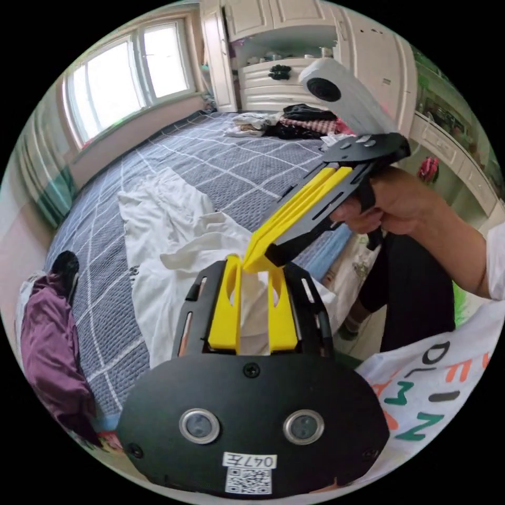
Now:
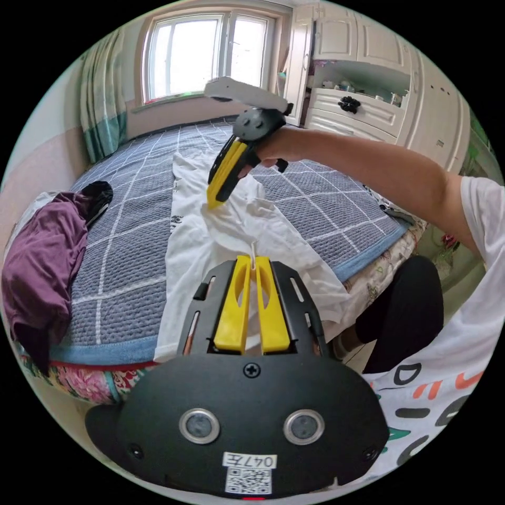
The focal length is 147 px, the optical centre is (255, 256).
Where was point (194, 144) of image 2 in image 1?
[136, 173]
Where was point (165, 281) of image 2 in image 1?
[144, 341]
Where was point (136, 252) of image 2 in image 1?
[113, 318]
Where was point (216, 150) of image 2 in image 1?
[158, 170]
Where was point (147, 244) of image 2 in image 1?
[118, 307]
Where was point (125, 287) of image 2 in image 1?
[119, 355]
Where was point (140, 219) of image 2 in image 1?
[106, 280]
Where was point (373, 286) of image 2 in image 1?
[361, 263]
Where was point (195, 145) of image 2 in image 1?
[138, 173]
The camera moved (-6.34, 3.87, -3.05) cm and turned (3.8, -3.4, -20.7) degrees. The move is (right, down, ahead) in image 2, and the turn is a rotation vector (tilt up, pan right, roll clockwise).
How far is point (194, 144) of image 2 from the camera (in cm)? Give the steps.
Match in image 1: (136, 173)
Lens distortion: too large to triangulate
Depth ≈ 69.0 cm
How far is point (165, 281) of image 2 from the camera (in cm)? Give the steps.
Match in image 1: (144, 341)
Lens distortion: too large to triangulate
Depth ≈ 21.6 cm
